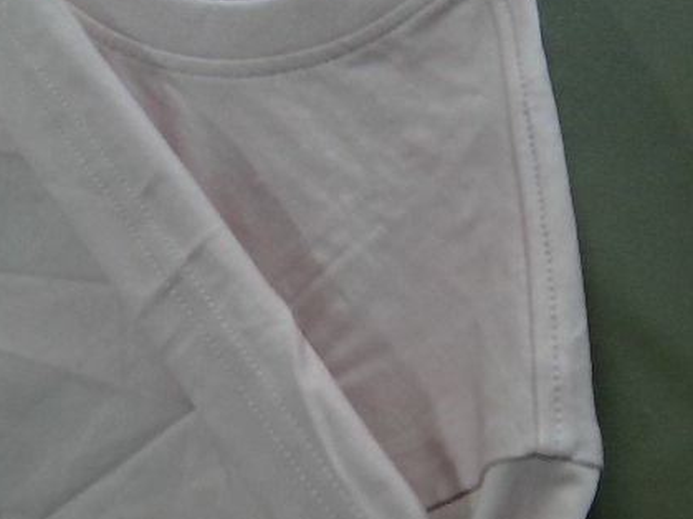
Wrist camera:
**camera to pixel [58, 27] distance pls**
About 236 millimetres.

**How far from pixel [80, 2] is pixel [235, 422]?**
About 137 millimetres.

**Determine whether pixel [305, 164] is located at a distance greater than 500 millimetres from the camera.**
No.

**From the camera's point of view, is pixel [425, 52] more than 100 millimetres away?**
Yes.

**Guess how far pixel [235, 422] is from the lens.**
About 200 millimetres.

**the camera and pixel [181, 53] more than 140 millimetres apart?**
Yes.

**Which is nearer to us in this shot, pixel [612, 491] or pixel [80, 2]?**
Pixel [612, 491].

